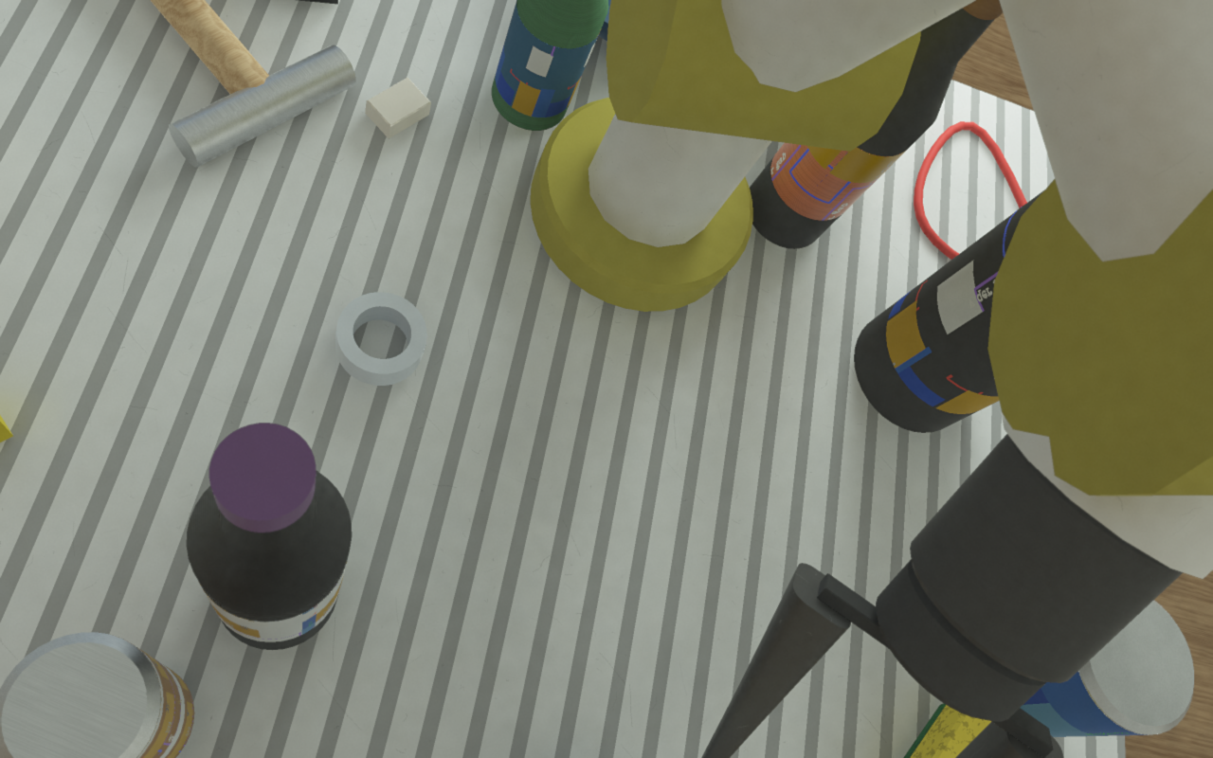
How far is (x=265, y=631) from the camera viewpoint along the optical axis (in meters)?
0.407

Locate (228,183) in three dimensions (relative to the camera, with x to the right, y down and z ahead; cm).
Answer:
(-22.0, -11.4, 56.1)

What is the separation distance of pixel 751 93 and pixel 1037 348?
184mm

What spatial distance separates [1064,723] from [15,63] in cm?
68.9

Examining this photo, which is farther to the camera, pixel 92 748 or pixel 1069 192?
pixel 92 748

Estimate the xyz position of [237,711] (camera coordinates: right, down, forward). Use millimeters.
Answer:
(-179, 161, 467)

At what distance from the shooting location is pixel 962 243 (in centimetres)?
71.1

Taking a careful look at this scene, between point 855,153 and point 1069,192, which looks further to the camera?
point 855,153

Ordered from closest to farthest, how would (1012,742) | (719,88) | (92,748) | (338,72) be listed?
(92,748), (1012,742), (719,88), (338,72)

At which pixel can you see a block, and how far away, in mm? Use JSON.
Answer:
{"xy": [397, 107], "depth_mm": 595}

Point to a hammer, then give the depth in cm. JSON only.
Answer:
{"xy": [245, 84], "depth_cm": 56.0}

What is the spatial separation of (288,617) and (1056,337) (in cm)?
29.8

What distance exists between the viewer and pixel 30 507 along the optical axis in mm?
472

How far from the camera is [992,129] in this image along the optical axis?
0.763m

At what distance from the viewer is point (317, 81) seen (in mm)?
575

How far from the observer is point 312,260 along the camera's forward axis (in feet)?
1.836

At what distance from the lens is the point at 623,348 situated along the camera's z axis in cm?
59.8

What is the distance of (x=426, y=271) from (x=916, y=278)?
1.139 ft

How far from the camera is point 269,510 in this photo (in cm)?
28.2
